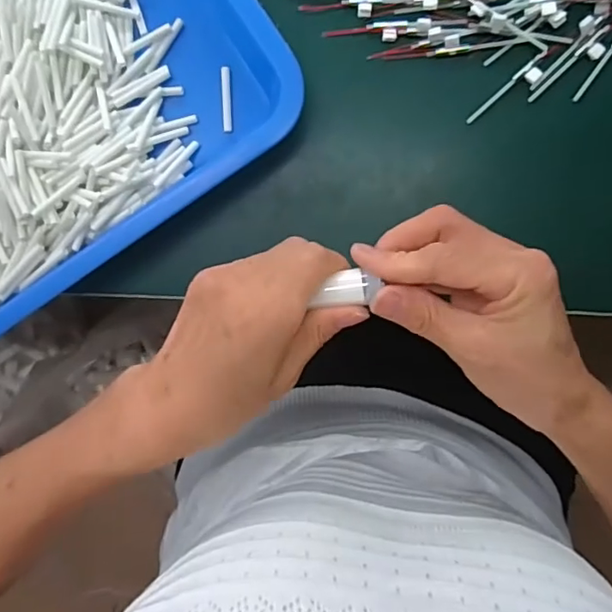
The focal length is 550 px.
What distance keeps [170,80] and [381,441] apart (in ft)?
0.942

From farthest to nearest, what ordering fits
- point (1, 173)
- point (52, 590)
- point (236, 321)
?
point (52, 590), point (1, 173), point (236, 321)

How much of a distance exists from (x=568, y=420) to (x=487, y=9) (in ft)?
0.763

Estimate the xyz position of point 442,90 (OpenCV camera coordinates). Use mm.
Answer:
(83, -134, 332)

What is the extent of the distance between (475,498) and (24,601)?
630 mm

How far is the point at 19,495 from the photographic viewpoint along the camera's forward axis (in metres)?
0.284

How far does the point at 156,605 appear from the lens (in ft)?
0.851

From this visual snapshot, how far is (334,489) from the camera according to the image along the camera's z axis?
1.036ft

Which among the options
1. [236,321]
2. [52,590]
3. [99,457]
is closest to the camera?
[236,321]

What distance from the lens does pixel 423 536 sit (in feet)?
0.941

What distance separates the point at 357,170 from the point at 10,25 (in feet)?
0.771

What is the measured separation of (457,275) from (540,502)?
26.3 centimetres

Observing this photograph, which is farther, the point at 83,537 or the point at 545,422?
the point at 83,537

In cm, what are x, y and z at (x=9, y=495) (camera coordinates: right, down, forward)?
(-15.5, 9.8, 28.4)

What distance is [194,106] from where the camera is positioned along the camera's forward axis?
13.45 inches

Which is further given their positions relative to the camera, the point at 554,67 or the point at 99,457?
the point at 554,67

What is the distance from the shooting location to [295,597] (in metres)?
0.249

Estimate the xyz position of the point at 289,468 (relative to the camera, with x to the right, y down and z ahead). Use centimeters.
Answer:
(-1.3, 11.3, 39.4)

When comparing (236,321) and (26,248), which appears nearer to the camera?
(236,321)

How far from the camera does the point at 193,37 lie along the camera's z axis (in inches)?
13.29

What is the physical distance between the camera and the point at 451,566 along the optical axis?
0.272 meters

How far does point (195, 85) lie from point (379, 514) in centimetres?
27.8

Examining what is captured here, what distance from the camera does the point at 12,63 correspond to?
0.324m
